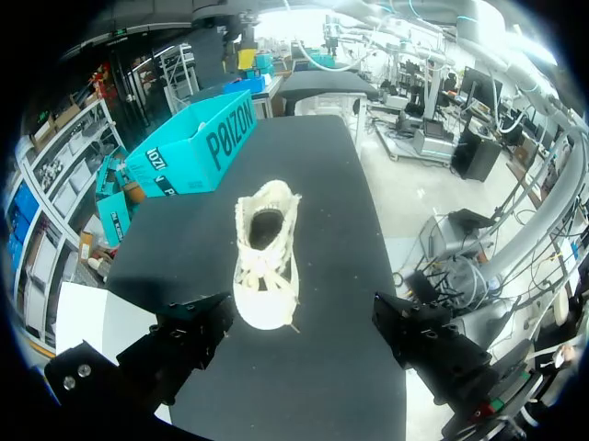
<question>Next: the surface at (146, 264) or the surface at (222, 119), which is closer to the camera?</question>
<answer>the surface at (146, 264)</answer>
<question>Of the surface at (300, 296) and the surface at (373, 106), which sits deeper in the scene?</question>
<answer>the surface at (373, 106)</answer>
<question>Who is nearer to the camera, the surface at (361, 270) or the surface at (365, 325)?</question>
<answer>the surface at (365, 325)</answer>
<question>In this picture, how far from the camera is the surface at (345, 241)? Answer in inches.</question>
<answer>13.4 inches</answer>
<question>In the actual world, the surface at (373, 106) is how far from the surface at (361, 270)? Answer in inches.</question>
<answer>118.2 inches</answer>
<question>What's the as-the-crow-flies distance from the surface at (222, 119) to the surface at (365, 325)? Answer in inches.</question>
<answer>21.9 inches</answer>
